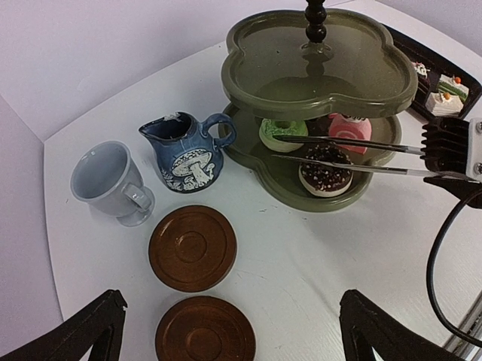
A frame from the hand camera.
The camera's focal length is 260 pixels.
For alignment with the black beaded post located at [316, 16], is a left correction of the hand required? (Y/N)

N

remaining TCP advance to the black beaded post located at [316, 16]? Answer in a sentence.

The along-axis distance from the fingertips to the black beaded post located at [316, 16] works out to 214 millimetres.

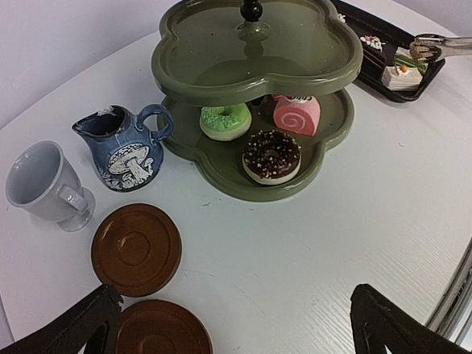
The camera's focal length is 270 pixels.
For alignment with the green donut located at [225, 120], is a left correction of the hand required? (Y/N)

Y

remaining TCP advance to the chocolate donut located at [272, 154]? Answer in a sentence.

The along-axis distance from the fingertips to the chocolate donut located at [272, 154] works out to 221 millimetres.

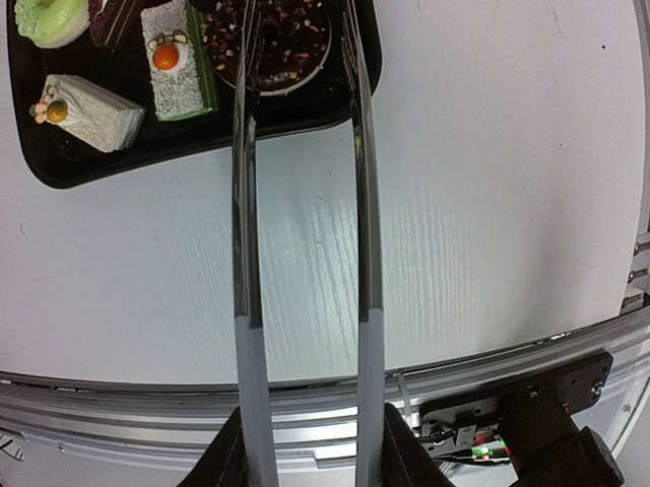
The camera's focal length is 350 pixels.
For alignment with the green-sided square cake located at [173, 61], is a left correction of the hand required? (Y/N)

Y

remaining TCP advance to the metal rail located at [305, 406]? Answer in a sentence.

The along-axis distance from the fingertips to the metal rail located at [305, 406] works out to 119 millimetres.

